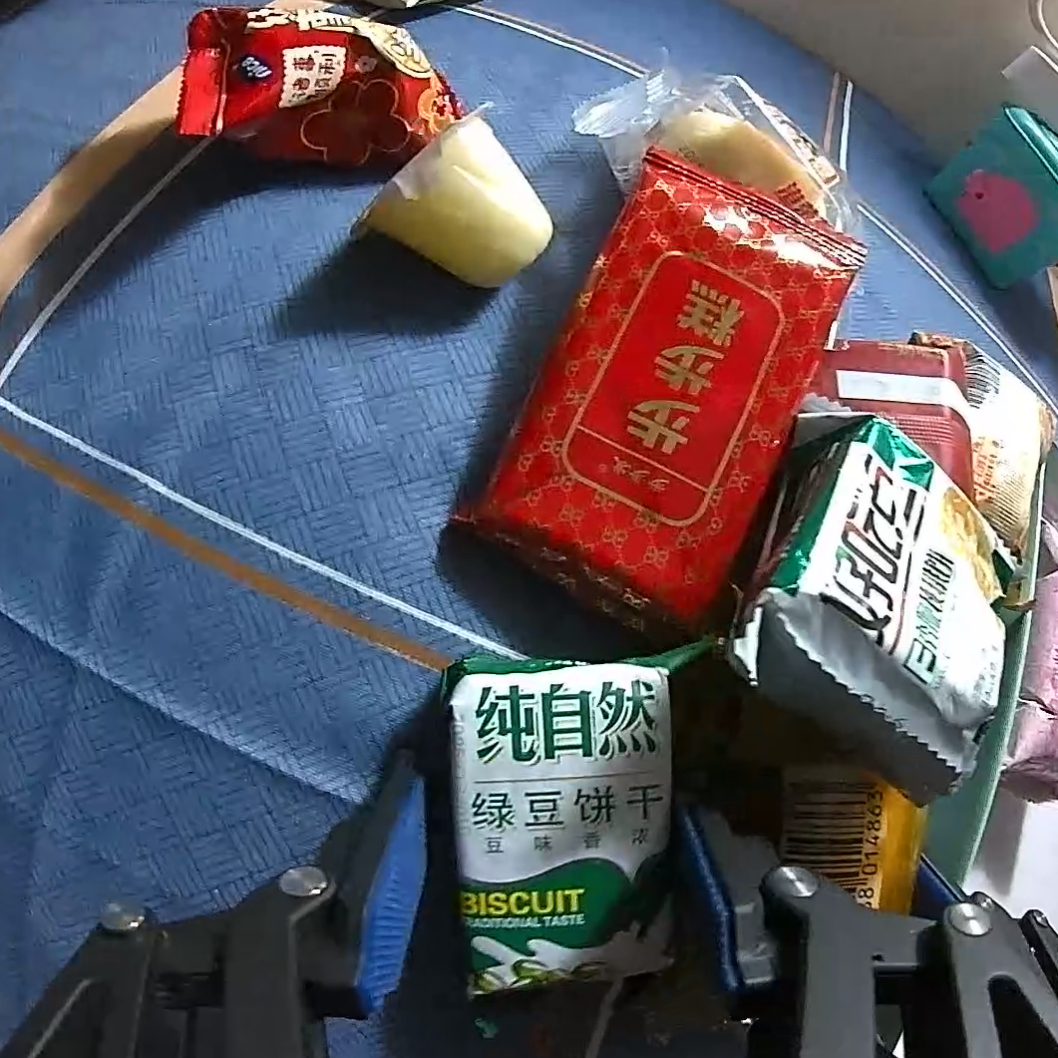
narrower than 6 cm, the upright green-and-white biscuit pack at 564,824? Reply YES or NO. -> YES
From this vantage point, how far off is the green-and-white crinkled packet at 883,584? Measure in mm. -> approx. 92 mm
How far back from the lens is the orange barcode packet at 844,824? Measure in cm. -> approx. 10.7 cm
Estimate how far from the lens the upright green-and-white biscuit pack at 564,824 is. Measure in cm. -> approx. 10.4 cm
